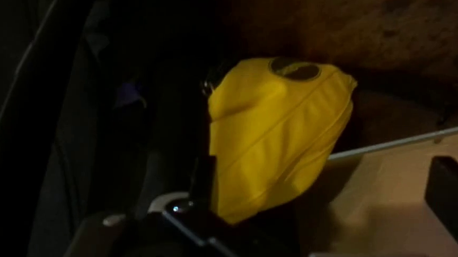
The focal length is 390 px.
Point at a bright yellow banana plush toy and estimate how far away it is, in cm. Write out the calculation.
Pixel: (281, 104)
Opposite edges: (281, 57), (285, 202)
Apparent span = √((285 - 281)² + (202 - 57)²) = 145 px
True span ≈ 10.1 cm
Depth = focal length · true span / apparent span = 390 · 10.1 / 145 = 27.2 cm
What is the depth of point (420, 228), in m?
0.323
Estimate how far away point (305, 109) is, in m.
0.259
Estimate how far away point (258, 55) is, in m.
0.346
